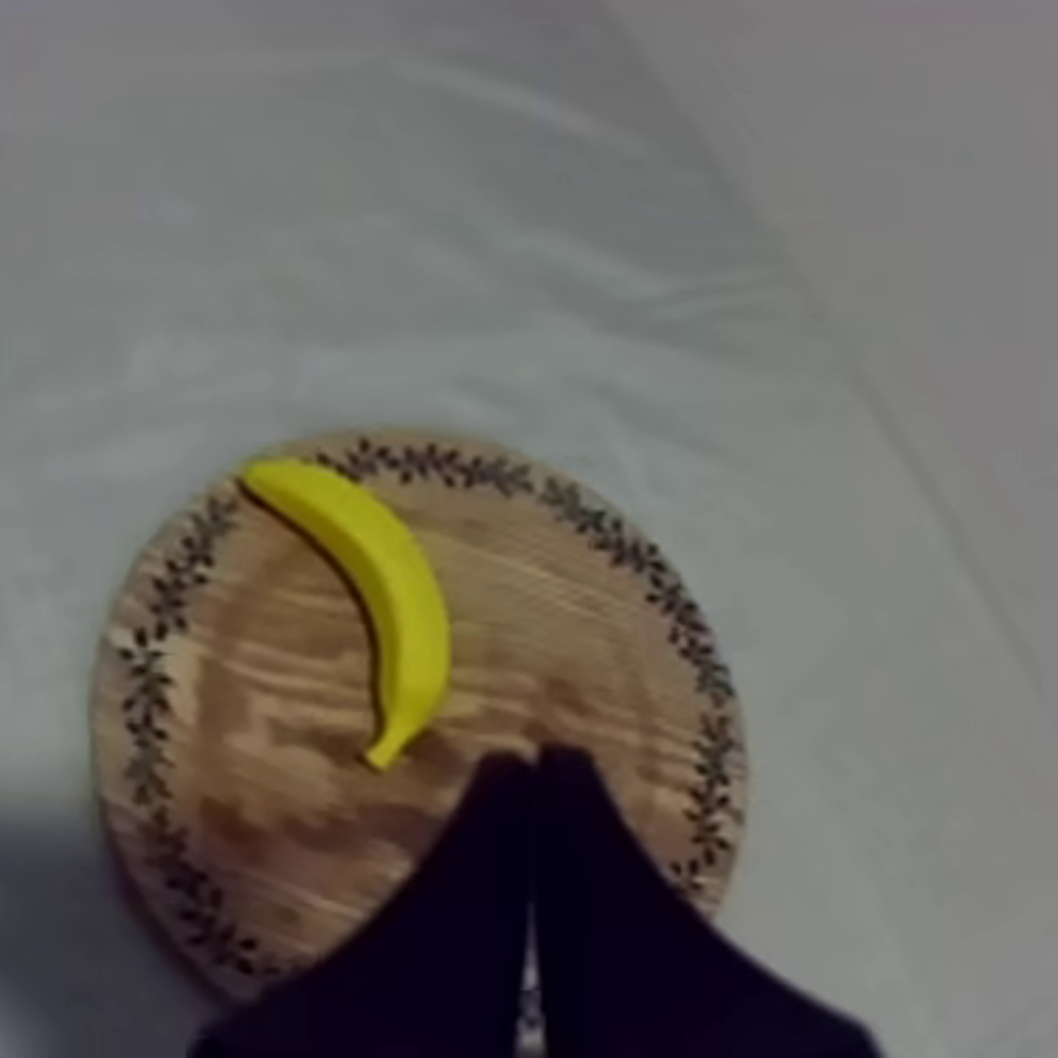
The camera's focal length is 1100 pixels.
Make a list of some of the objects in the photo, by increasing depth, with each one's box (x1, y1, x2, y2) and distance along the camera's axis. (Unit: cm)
- round wooden board: [90, 433, 746, 1002], 44.9 cm
- yellow banana: [239, 459, 450, 771], 47.0 cm

